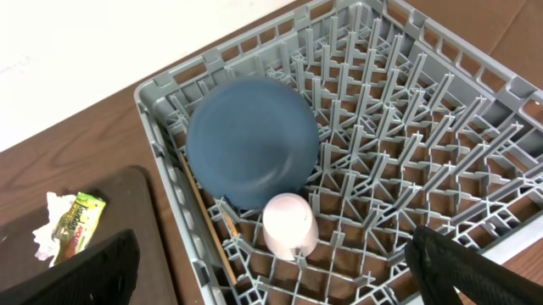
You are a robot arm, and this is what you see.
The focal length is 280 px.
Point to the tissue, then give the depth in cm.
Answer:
(50,228), 44.3cm
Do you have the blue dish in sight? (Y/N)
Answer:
Y
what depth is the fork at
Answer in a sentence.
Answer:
I can't find the fork in this picture.
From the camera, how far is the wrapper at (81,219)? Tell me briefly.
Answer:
Somewhere near 44.2cm.
